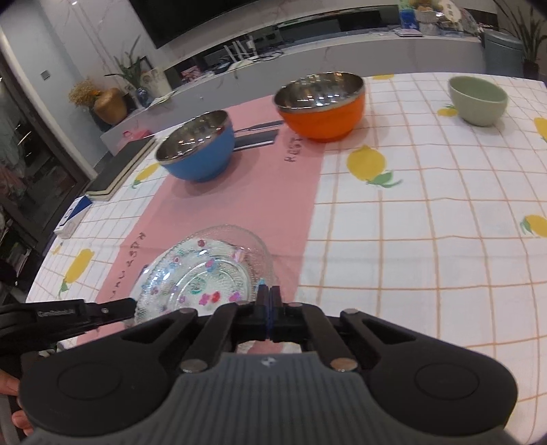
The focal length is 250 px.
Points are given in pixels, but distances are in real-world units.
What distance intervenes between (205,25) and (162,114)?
79.4 cm

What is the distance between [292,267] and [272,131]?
275mm

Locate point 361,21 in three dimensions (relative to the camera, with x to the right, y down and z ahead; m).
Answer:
(0.607, -1.385, 1.188)

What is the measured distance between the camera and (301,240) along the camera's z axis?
0.26 m

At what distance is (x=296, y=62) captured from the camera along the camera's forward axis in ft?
4.23

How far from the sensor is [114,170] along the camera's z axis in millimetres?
569

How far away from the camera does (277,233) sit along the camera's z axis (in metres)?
0.28

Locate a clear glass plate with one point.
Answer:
(195, 277)

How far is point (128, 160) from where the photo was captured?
0.58m

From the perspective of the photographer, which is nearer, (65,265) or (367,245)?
(367,245)

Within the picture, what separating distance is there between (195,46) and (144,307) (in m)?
2.02

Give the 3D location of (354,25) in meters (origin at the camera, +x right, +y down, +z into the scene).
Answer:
(0.565, -1.365, 1.225)

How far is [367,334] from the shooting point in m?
0.07

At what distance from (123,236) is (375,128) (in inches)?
17.49

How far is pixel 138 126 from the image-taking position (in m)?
1.92

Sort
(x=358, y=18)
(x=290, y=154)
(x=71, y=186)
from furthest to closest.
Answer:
(x=71, y=186), (x=358, y=18), (x=290, y=154)

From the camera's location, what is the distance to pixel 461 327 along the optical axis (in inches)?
5.74

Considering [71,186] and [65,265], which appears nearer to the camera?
[65,265]
